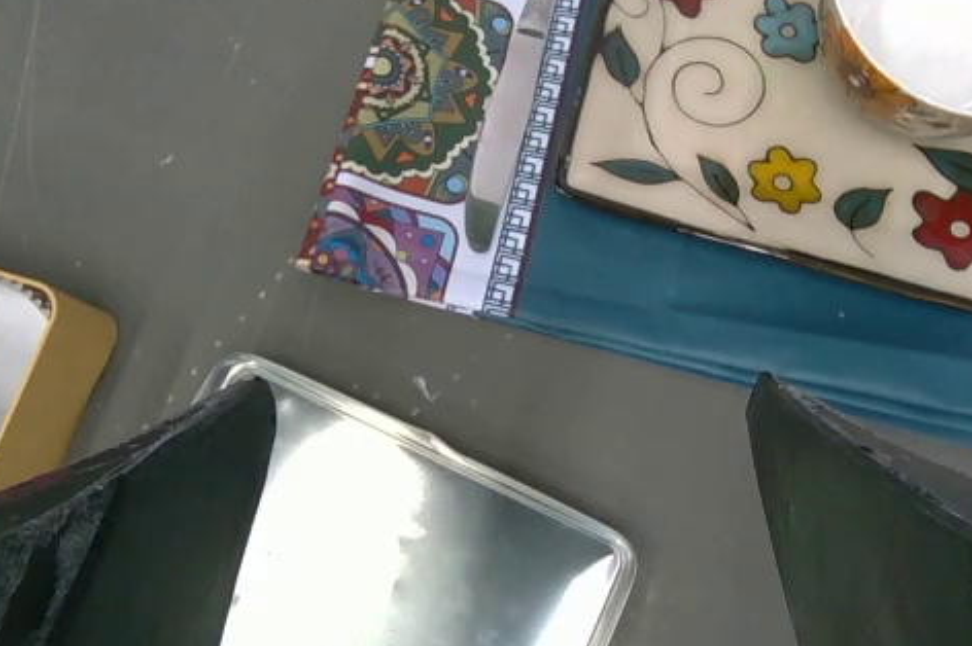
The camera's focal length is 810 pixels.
> If you swept your gaze across the photo from one side edge to the other, which edge, left or right, should you start from to reach the cup as late as possible?
left
> To drag the cup toward the centre of the photo, which way should it be pulled, right or left?
left
